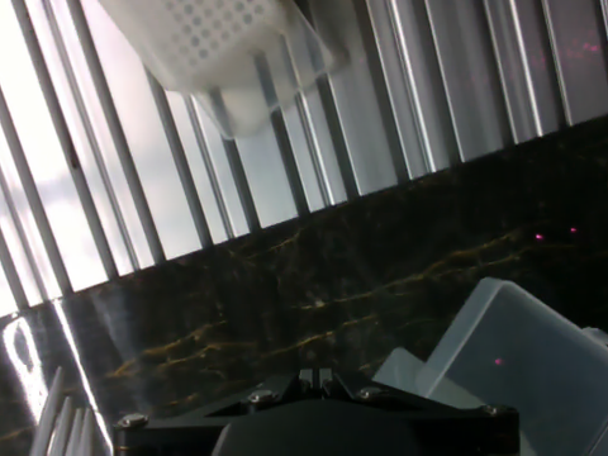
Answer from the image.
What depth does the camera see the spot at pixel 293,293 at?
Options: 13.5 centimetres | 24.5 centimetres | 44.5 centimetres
44.5 centimetres
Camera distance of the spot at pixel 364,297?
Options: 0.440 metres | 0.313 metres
0.440 metres
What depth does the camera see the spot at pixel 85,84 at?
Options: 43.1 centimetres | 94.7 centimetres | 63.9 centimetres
43.1 centimetres
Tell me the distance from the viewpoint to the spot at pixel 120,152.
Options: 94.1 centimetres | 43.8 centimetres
43.8 centimetres
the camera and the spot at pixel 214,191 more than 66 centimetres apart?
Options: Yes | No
No
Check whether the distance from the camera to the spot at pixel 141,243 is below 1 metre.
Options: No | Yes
Yes
